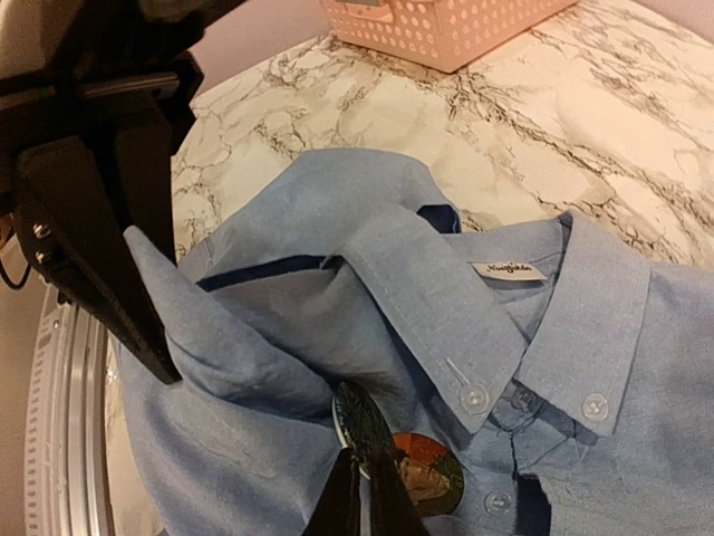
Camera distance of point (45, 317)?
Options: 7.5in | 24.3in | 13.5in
13.5in
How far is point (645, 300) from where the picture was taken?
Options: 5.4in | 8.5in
5.4in
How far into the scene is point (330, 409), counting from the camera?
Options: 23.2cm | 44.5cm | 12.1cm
12.1cm
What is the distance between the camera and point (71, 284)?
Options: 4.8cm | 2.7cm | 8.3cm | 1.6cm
8.3cm
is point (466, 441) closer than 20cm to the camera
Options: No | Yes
Yes
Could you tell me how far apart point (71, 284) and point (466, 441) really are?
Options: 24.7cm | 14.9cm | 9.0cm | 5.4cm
14.9cm
